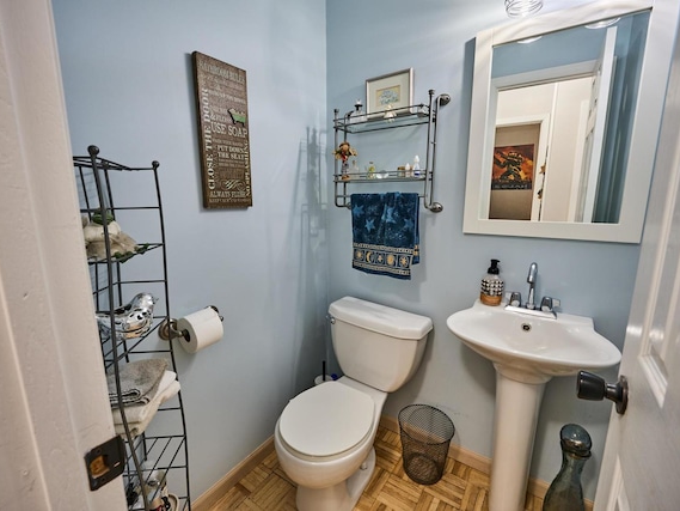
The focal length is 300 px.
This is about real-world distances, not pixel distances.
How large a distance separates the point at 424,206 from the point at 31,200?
1.36m

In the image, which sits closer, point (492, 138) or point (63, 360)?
point (63, 360)

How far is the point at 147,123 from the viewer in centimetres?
103

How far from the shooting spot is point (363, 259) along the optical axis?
1.57 m

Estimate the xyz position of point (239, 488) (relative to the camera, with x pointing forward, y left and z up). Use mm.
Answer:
(1448, 477, -1106)

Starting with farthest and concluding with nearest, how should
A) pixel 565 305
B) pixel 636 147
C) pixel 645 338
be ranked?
1. pixel 565 305
2. pixel 636 147
3. pixel 645 338

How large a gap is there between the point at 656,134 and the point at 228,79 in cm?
153

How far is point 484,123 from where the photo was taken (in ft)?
4.22

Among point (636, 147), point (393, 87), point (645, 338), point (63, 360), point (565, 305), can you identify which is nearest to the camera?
point (63, 360)

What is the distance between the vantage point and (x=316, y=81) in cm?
166

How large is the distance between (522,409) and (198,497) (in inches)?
55.1

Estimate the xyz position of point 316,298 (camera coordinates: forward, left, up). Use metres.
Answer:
(1.85, 0.15, -0.26)

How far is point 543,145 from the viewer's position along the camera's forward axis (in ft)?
4.06

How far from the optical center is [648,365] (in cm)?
47

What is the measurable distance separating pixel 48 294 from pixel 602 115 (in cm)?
161

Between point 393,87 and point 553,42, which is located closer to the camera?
point 553,42

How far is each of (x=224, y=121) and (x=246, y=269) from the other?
2.08 feet

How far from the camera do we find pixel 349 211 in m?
1.75

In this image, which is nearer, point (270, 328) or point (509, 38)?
point (509, 38)

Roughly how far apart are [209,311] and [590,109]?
1637 millimetres

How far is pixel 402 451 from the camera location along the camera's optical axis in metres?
1.63

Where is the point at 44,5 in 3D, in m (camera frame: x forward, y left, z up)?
(0.35, 0.34, 0.29)

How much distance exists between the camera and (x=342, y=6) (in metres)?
1.61
